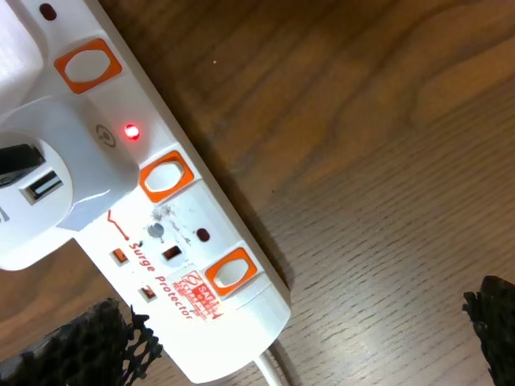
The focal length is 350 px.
### How far is the socket seen at [178, 231] displaced sideways from the gripper fingers, in millimetres?
left by 49

### how far do I still have to push forward to be even with the socket seen at [178, 231]
I need it in millimetres.
61

